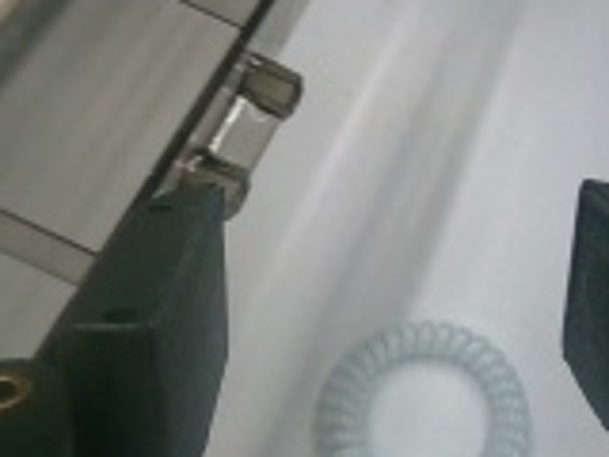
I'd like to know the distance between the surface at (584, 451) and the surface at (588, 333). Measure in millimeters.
120 mm
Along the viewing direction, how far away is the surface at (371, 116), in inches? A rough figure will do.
10 in
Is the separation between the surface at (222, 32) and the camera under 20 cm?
no
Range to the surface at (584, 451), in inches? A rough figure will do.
8 in
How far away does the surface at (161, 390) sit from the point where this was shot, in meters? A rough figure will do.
0.08 m
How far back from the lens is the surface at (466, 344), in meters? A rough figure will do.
0.22 m
